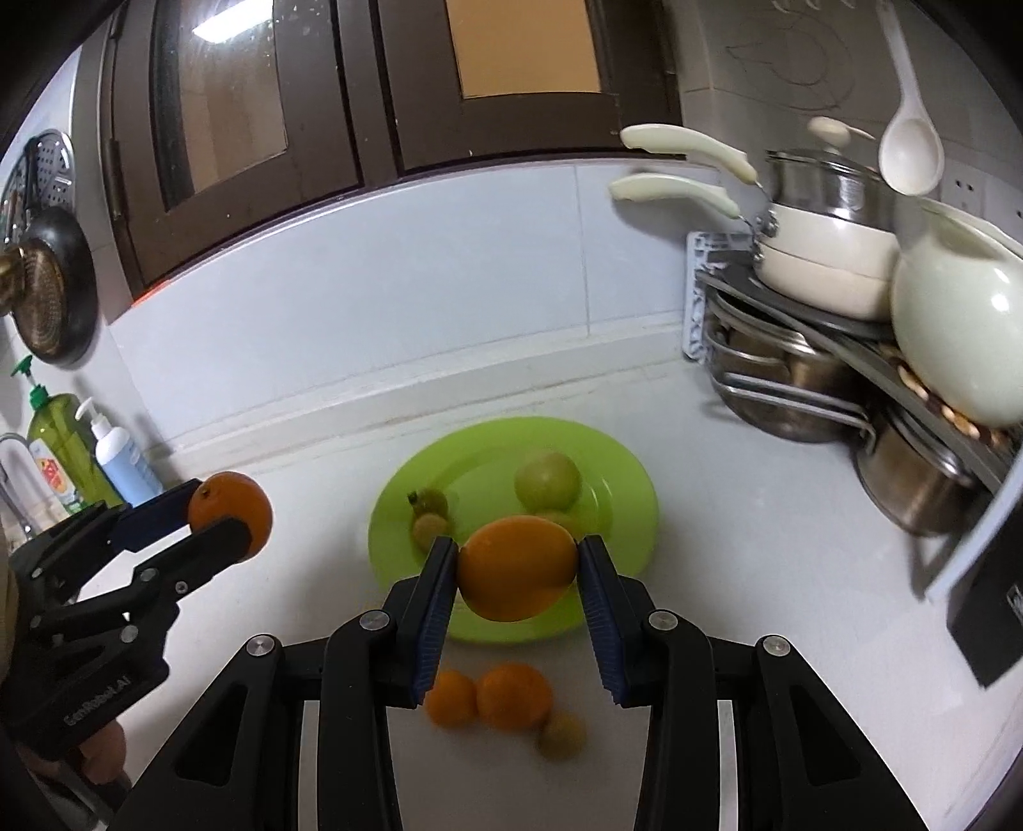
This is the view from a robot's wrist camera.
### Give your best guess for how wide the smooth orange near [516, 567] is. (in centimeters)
about 3.4 cm

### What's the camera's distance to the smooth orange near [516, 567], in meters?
about 0.104 m

